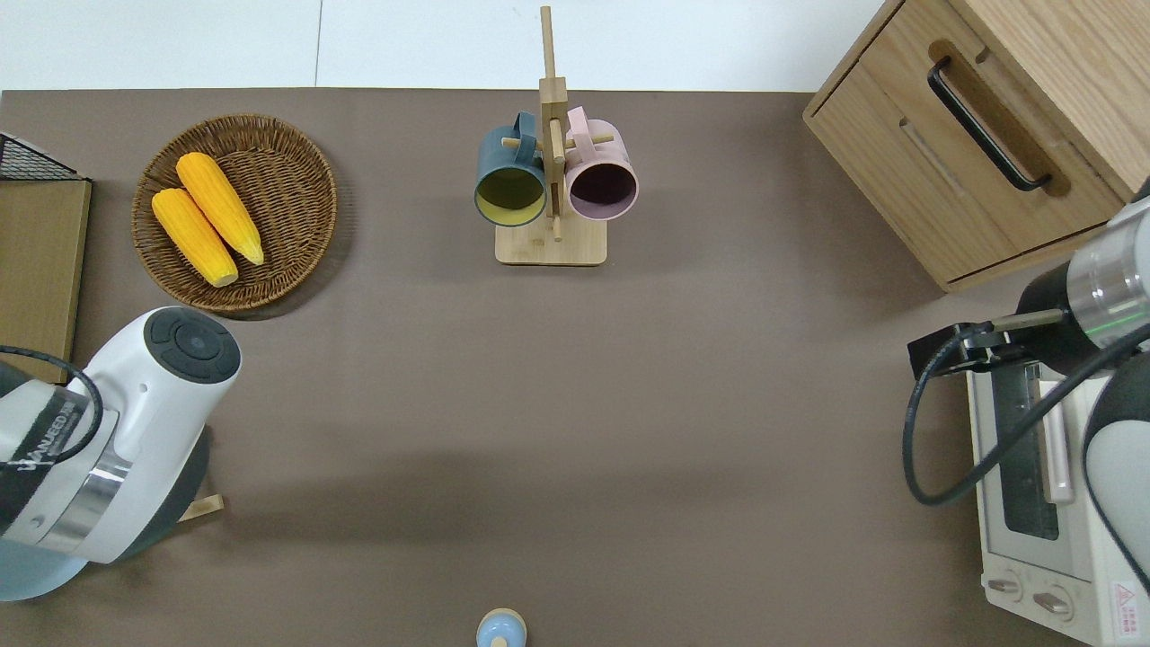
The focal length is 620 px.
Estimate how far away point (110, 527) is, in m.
0.409
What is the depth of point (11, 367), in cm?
40.1
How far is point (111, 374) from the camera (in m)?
0.447
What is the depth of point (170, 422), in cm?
43.5
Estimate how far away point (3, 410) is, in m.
0.378
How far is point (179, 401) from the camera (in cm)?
43.9
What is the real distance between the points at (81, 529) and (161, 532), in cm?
4.8
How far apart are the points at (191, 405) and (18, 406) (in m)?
0.093
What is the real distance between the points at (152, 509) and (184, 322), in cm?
13.2
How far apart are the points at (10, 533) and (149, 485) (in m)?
0.078
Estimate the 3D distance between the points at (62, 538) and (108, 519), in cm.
2.8
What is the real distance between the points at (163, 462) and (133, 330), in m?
0.098
